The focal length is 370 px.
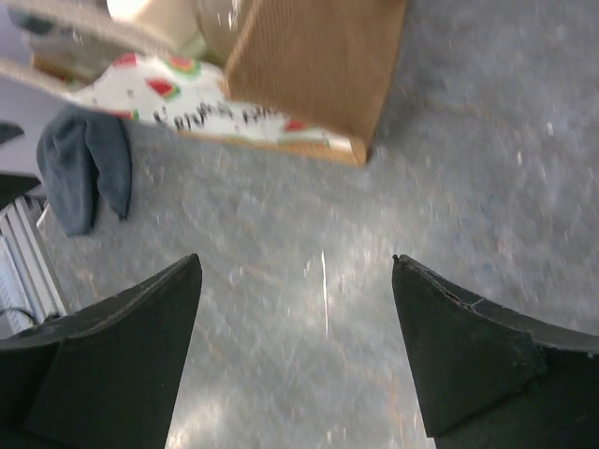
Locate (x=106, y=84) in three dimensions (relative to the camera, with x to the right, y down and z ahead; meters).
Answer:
(-0.123, -0.090, 0.231)

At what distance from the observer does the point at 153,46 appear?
184mm

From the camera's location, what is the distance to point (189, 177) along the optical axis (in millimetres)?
386

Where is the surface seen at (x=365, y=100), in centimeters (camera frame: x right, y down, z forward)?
(4.8, -9.0, 26.3)

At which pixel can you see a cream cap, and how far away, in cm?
[154,14], 19.5 cm

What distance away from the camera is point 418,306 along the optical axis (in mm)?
118

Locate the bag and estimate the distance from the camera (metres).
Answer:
(314, 61), 0.203 metres

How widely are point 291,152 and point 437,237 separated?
5.65 inches

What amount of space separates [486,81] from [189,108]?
0.21 metres

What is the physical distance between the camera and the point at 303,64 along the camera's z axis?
19.7 cm

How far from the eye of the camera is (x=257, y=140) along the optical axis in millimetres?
324

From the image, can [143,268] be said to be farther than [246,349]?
Yes

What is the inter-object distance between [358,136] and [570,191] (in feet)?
0.46

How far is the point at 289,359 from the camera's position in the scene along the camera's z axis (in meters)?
0.32

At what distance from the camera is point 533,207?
232 mm

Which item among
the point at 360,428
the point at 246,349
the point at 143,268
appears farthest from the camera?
the point at 143,268

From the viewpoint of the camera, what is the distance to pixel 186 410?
1.215 ft

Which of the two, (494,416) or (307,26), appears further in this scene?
(307,26)

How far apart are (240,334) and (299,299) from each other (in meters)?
0.07
